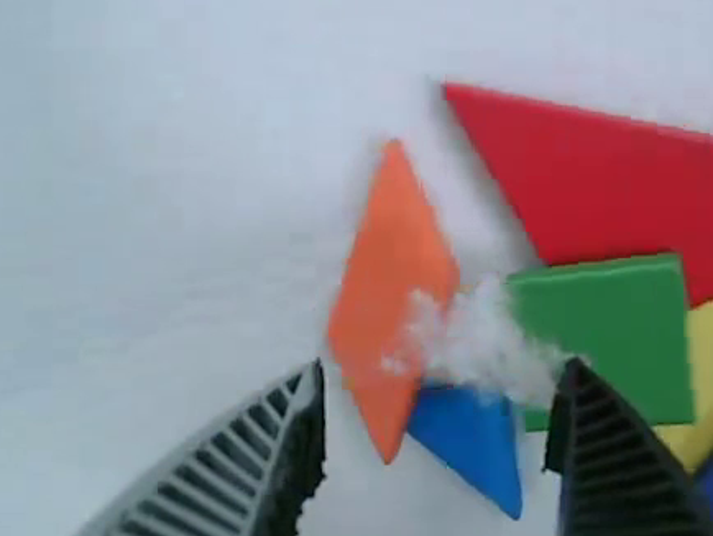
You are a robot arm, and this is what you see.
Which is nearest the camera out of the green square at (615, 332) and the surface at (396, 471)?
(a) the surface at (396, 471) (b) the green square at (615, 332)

b

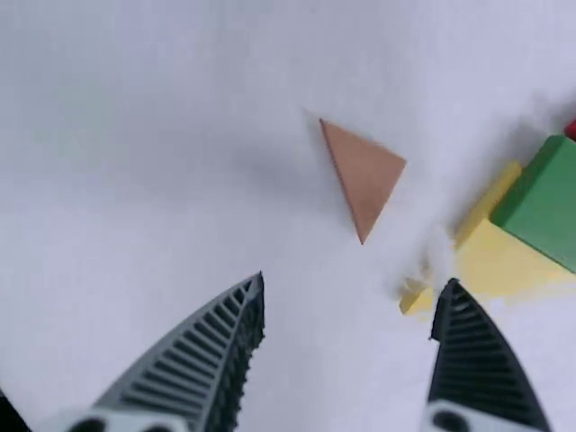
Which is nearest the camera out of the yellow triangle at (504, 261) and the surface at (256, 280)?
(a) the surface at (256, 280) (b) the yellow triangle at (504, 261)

a

